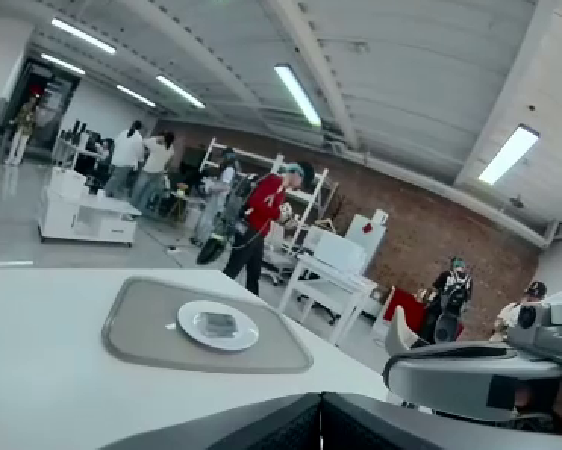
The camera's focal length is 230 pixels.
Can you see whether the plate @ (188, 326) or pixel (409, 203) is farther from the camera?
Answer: Pixel (409, 203).
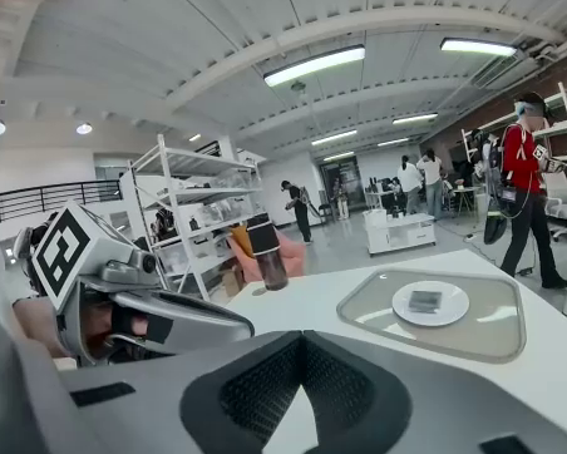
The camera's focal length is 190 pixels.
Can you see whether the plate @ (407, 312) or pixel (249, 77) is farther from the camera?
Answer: Pixel (249, 77).
